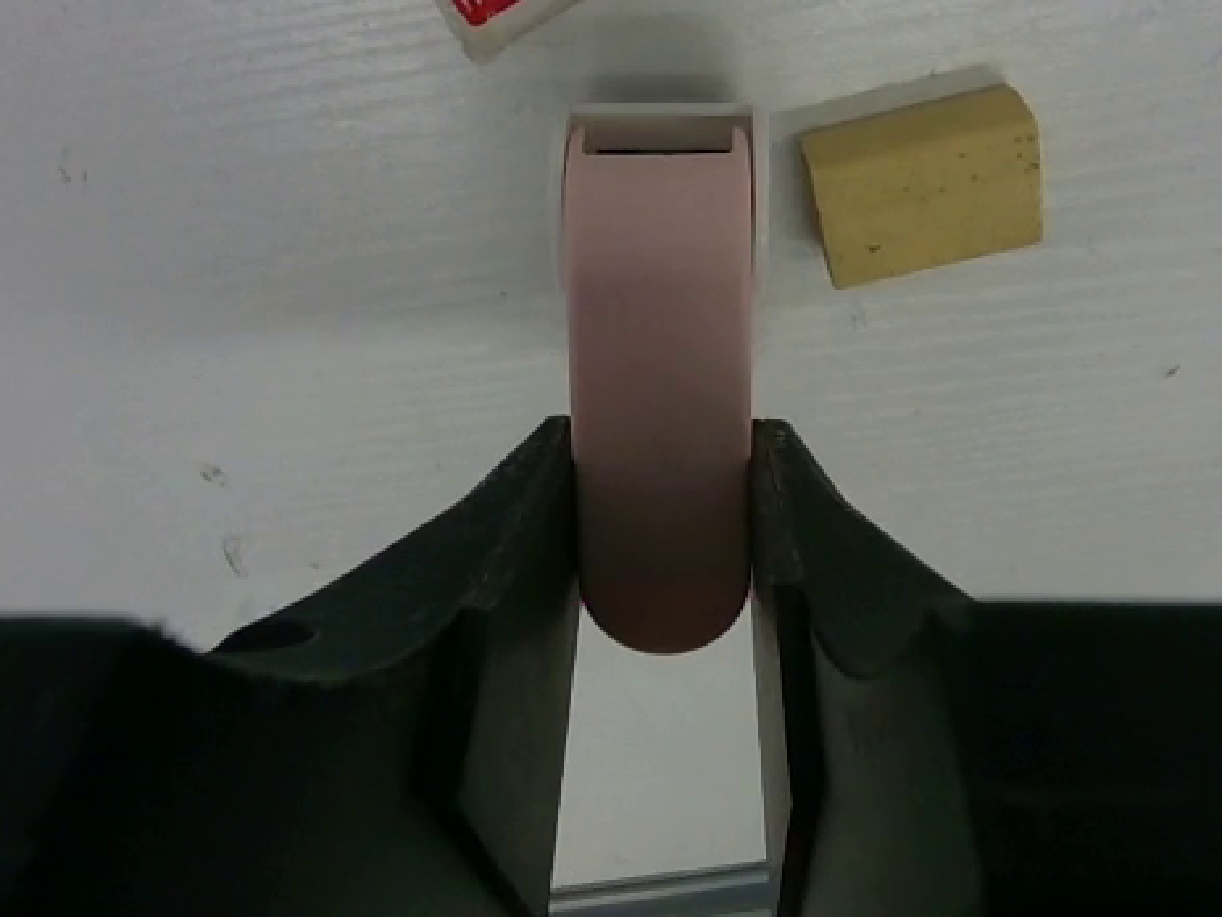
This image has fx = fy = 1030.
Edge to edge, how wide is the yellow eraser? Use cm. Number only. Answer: 3.2
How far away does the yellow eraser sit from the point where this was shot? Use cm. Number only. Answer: 14.4
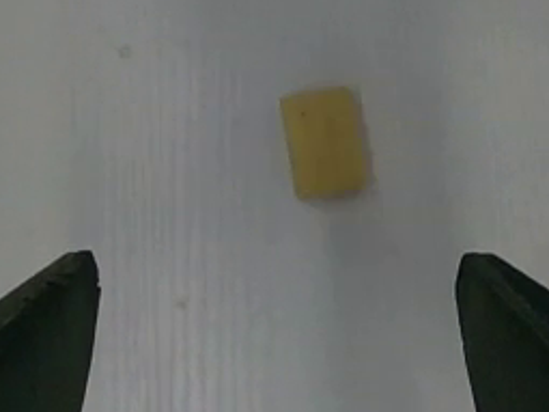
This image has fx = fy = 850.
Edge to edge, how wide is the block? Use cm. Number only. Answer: 2.5
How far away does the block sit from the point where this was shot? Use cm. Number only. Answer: 26.0
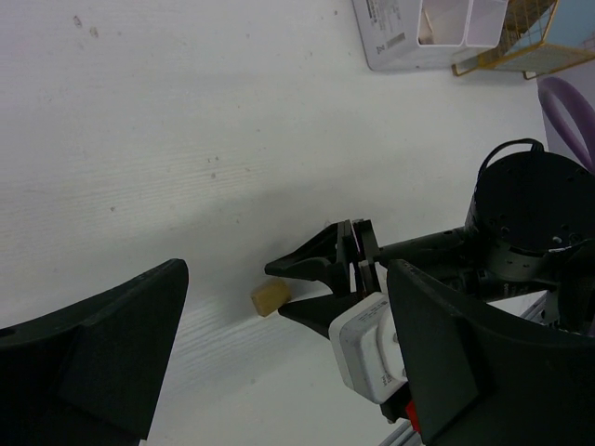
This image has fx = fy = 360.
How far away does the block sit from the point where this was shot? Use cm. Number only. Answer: 32.7
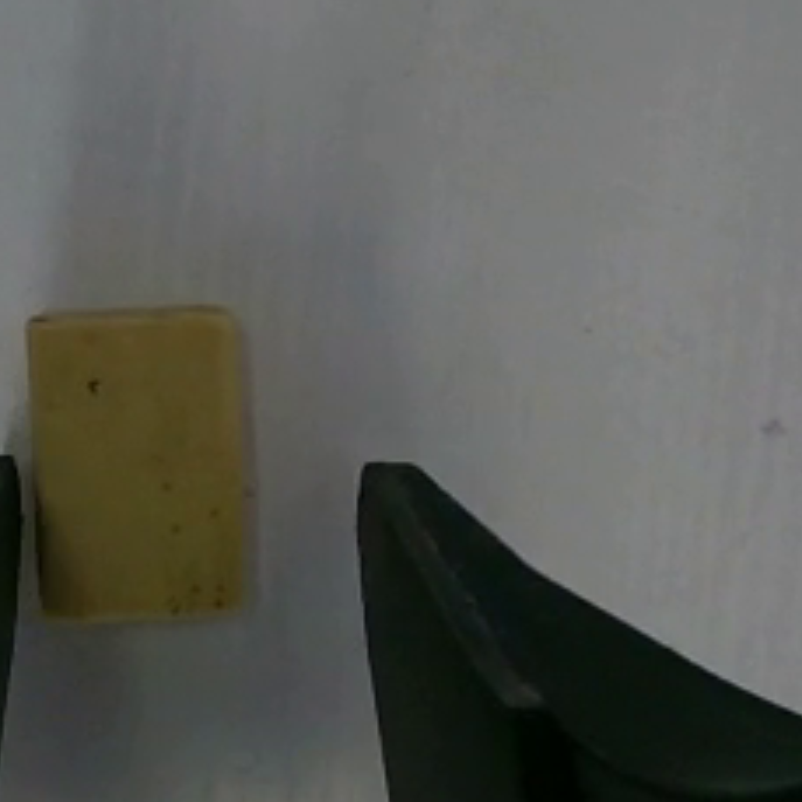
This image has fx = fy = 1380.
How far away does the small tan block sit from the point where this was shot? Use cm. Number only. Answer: 14.3
